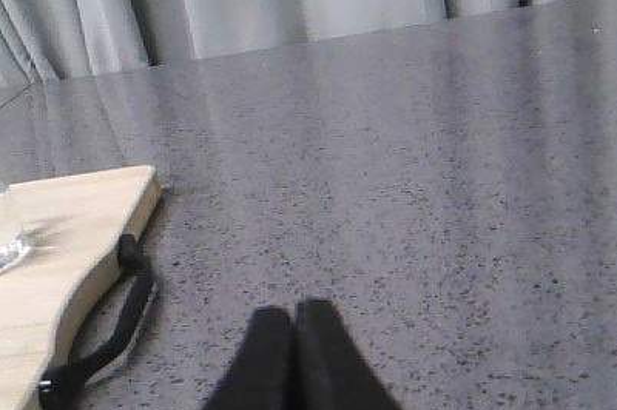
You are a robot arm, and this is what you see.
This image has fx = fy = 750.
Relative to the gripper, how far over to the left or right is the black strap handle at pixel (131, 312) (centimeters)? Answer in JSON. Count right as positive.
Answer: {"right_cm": -6.4}
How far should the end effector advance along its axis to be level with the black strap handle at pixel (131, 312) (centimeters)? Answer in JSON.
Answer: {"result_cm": 15.8}
